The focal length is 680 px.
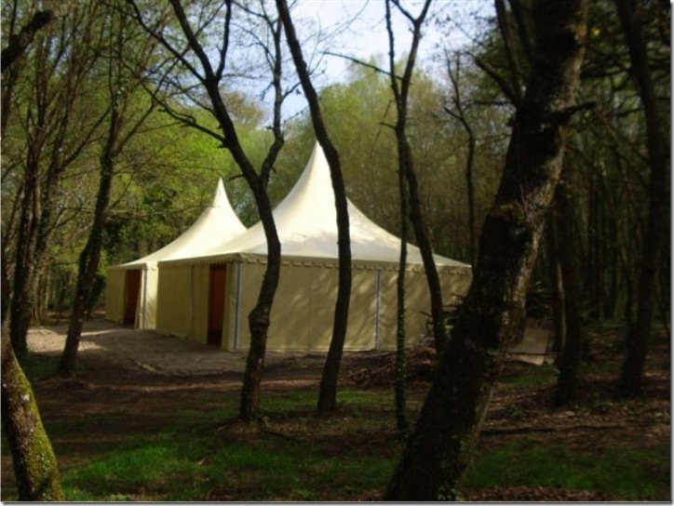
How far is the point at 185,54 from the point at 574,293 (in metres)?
7.18

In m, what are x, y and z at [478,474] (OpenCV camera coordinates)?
(0.96, 1.51, 4.61)

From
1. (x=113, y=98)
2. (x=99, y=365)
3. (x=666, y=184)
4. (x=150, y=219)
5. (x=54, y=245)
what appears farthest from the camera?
(x=54, y=245)

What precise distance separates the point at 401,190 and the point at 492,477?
285cm

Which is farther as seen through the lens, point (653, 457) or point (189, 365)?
point (189, 365)

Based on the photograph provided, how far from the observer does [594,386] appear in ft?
23.0

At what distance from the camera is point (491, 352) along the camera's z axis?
3201 mm

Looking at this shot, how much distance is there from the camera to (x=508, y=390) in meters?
8.06

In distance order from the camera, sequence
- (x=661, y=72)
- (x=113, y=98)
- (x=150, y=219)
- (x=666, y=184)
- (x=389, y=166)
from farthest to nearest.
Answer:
(x=389, y=166) > (x=150, y=219) > (x=113, y=98) > (x=661, y=72) > (x=666, y=184)

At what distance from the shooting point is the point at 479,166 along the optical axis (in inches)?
747

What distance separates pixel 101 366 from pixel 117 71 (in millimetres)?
5086

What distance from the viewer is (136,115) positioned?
1339cm

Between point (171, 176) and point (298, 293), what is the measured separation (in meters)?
3.63

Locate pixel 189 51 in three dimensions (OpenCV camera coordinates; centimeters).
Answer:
(-232, -317, 1063)

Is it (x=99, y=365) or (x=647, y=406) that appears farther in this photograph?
(x=99, y=365)

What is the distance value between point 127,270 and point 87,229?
6.50 m

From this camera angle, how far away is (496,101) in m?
9.24

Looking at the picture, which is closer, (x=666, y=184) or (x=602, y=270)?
(x=666, y=184)

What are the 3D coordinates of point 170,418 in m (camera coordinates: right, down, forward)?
(-1.82, 1.81, 7.41)

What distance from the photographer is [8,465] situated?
222 inches

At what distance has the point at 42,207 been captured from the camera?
11.0 metres

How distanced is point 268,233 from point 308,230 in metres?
8.93

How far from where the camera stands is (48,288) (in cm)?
2823
